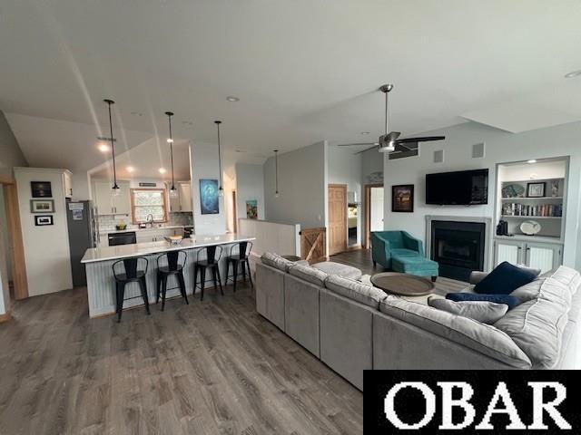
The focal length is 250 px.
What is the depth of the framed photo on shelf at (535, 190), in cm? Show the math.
Edge pixels: (526, 189), (545, 189)
Real size: about 32.6 cm
Apparent size = 545 - 526 = 19 px
Depth = focal length * real size / apparent size = 250 * 32.6 / 19 = 428.9 cm
